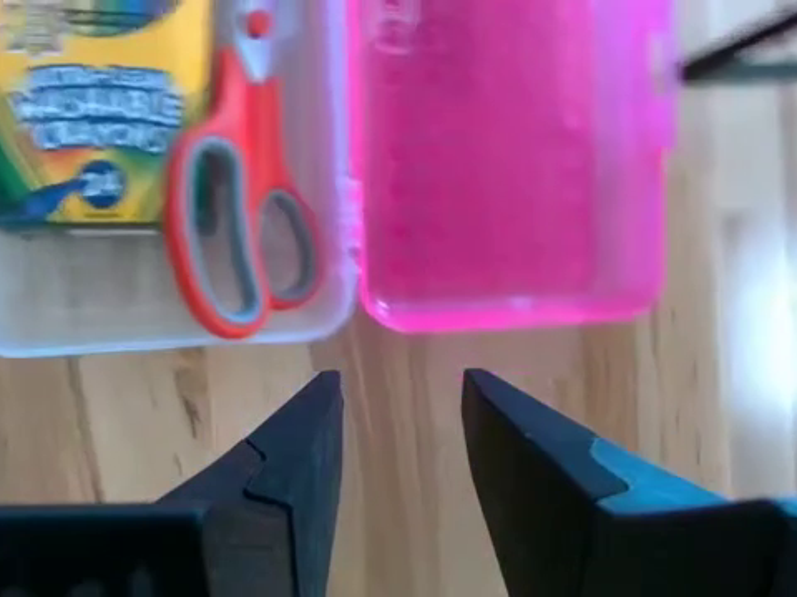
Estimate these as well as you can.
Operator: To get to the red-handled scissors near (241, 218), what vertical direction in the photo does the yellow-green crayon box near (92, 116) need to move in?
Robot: down
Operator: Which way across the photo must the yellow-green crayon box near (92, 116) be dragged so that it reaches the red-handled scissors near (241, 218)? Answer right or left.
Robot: right
